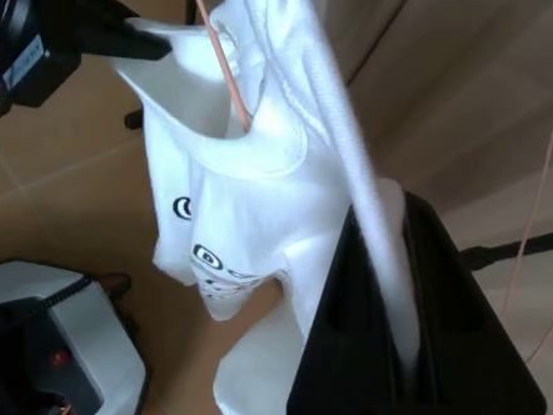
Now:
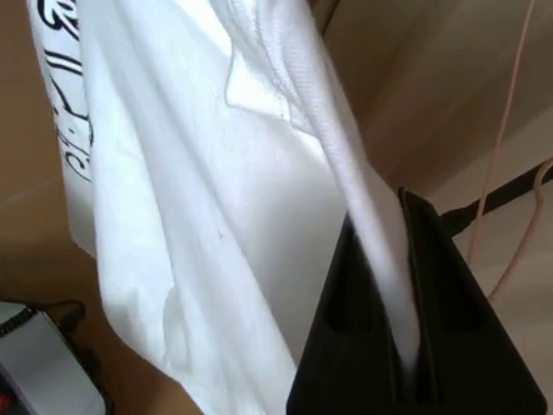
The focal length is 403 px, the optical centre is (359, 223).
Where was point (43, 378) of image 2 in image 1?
[94, 340]
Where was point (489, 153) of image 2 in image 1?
[519, 182]
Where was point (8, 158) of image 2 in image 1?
[67, 129]
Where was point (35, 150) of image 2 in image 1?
[91, 124]
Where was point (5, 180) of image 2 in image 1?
[64, 151]
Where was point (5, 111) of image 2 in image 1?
[67, 85]
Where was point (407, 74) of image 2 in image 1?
[449, 96]
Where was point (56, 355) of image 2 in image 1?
[106, 321]
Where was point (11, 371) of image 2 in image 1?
[69, 332]
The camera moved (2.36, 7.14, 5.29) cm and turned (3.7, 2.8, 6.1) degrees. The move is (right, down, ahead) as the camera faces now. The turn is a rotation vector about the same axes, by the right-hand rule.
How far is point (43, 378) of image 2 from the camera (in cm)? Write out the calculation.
Same point in image 1: (94, 340)
Lens distortion: too large to triangulate
Estimated depth ≈ 73.3 cm
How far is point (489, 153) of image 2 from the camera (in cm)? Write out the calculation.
Same point in image 1: (519, 182)
Lens distortion: small
With the camera's turn undone = (519, 182) rotated by (-3.7, -2.8, -6.1) degrees = (492, 193)
Disparity in y = 193 − 153 = 40 px
Pixels from centre = 193 − 223 = -30 px
Depth = (focal length × move down − pixels from centre × move ahead) / disparity = (403 × 7.14 − (-30) × 5.29) / 40 = (2877.42 − (-158.7)) / 40 = 3036.12 / 40 = 75.9 cm
